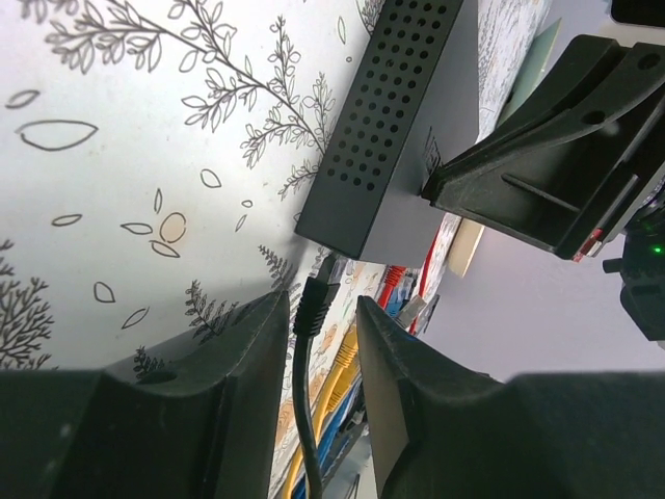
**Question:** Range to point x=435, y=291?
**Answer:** roughly 81.5 cm

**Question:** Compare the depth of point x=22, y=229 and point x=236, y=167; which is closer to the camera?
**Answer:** point x=22, y=229

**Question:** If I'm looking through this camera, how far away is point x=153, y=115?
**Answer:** roughly 7.3 cm

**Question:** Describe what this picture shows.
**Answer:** A gripper's two dark fingers are on either side of a black cable near a box with small holes, on a white leaf-patterned surface with colourful cables nearby.

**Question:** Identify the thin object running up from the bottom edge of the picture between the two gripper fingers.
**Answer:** It is a black cable with a connector at its upper end.

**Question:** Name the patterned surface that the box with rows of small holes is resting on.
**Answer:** A white surface with a leaf pattern.

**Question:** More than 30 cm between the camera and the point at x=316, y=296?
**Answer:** nope

